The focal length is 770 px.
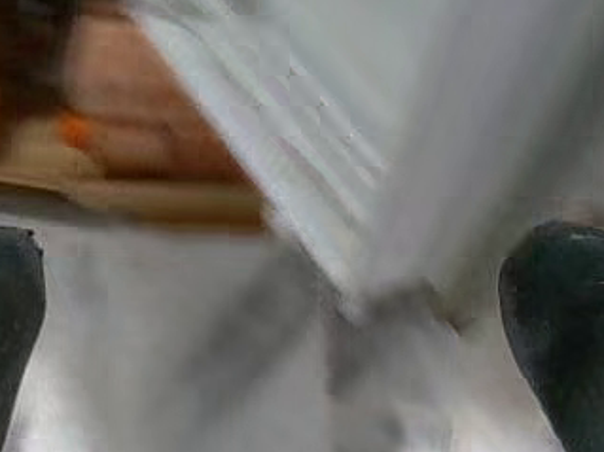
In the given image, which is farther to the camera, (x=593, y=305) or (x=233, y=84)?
(x=233, y=84)

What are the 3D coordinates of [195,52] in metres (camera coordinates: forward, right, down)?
(0.660, -0.093, -0.151)

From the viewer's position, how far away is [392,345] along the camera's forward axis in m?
0.894

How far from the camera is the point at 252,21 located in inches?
26.30

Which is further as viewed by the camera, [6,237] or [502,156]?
[502,156]

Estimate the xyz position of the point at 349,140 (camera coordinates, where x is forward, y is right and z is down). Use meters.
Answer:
(0.567, 0.033, -0.062)

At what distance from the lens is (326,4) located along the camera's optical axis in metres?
0.560

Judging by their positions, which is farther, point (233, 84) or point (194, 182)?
point (194, 182)

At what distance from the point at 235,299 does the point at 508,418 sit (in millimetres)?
330

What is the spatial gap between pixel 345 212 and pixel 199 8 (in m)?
0.202

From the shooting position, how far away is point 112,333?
0.864m

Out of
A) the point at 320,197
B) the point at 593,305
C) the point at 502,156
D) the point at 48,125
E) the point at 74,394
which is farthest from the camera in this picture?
the point at 48,125

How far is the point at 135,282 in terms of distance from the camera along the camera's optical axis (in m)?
0.894

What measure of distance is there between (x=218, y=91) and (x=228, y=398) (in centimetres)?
36.6

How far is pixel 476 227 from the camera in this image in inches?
20.14

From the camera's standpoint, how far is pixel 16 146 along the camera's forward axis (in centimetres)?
96.4

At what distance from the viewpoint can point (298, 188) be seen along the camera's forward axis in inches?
23.10

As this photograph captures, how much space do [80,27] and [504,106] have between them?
575 mm

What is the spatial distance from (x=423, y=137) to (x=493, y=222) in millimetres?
113

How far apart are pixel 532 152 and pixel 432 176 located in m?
0.057

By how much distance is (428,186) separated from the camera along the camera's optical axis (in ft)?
1.520

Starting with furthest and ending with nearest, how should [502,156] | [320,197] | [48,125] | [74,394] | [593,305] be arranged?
1. [48,125]
2. [74,394]
3. [320,197]
4. [502,156]
5. [593,305]

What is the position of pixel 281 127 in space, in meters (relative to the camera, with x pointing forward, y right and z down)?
(0.598, -0.018, -0.076)
